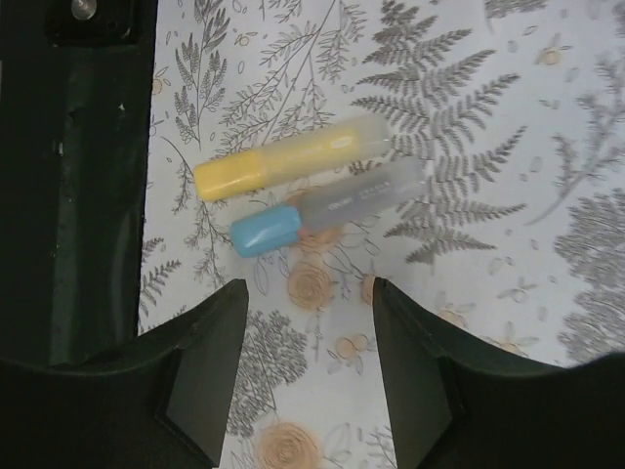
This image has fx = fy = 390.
Would the hand remain short of the blue-capped highlighter seen at [365, 194] following a 40 mm forward move along its axis?
Options: Yes | No
Yes
Would the hand remain short of the yellow highlighter seen at [285, 160] following a 200 mm forward move along its axis?
Options: No | Yes
No
In order to align with the blue-capped highlighter seen at [365, 194], should the arm translate left or right?
Options: left | right
right
How far should the hand move laterally to line up with the yellow highlighter seen at [285, 160]?
15 mm to the left.
